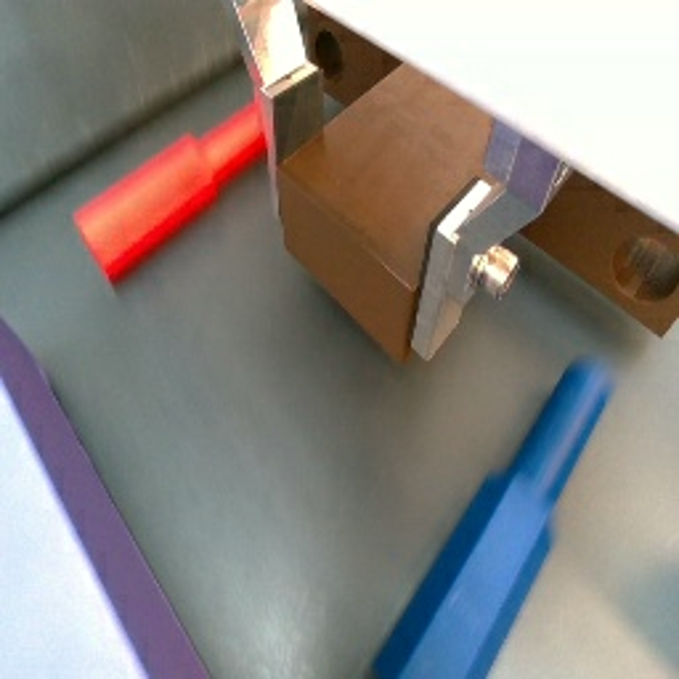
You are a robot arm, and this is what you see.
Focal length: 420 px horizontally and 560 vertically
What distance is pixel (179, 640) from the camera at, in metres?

about 0.102m

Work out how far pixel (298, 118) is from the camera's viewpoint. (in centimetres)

about 15.2cm

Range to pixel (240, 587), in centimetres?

about 12.4cm

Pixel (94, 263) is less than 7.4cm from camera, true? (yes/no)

no

